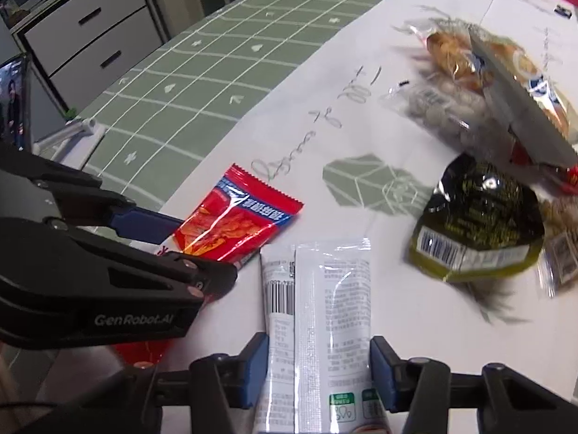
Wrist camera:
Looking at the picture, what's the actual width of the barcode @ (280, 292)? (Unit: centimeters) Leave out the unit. 1.3
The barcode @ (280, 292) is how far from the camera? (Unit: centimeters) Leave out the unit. 15.6
